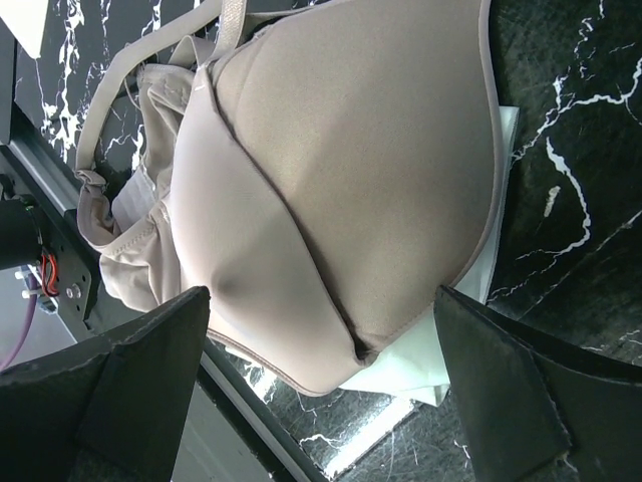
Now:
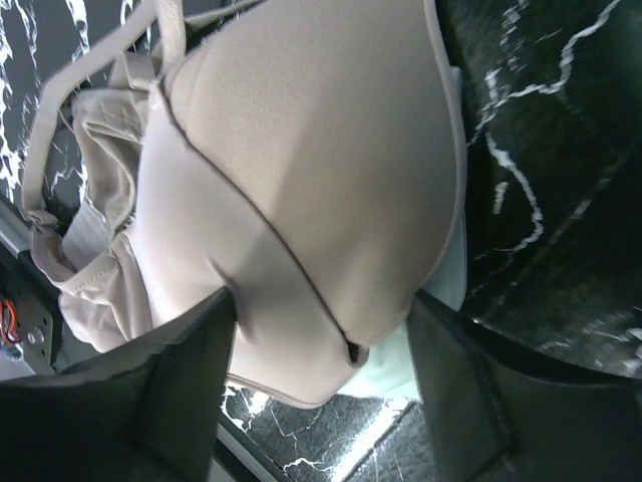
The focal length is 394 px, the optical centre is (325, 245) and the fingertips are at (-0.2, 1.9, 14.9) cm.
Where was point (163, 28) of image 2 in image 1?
[222, 16]
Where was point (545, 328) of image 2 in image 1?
[581, 332]
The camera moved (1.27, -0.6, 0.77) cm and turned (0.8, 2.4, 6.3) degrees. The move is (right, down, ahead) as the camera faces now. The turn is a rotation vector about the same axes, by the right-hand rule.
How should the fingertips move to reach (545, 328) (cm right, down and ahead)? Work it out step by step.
In image 1: (581, 332)
Lens distortion: small, but the point shifts too little to triangulate reliably
Depth: about 13.8 cm
Right of the camera = (x - centre x) * depth / focal length = (545 - 325) * 13.8 / 394 = 7.7 cm
Down from the camera = (y - centre y) * depth / focal length = (328 - 245) * 13.8 / 394 = 2.9 cm
Offset = (right, down, depth) - fingertips = (7.7, 2.9, 13.8) - (-0.2, 1.9, 14.9) = (7.9, 1.0, -1.1) cm
Between the fingers? no
